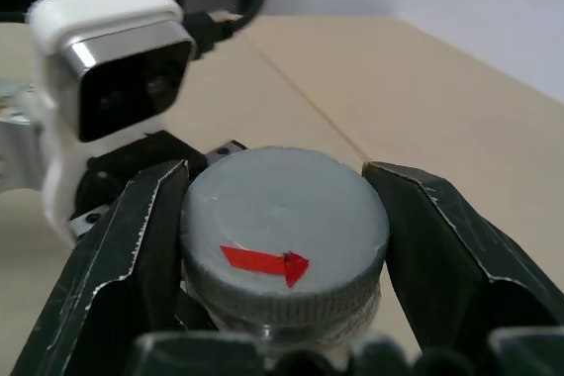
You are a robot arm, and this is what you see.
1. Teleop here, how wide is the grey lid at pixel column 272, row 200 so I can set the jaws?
The real width of the grey lid at pixel column 272, row 200 is roughly 4 centimeters.
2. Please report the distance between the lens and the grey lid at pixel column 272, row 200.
Along the camera's viewing axis, the grey lid at pixel column 272, row 200 is 9 centimeters out.
